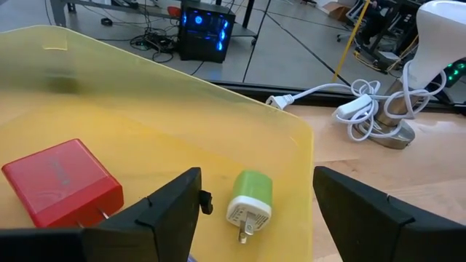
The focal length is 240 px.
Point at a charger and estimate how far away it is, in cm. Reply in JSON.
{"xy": [250, 207], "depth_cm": 16.3}
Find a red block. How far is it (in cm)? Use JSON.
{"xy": [67, 188], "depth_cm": 13.8}
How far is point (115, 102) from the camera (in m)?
0.242
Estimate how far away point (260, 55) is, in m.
2.849
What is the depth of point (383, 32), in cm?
371.0
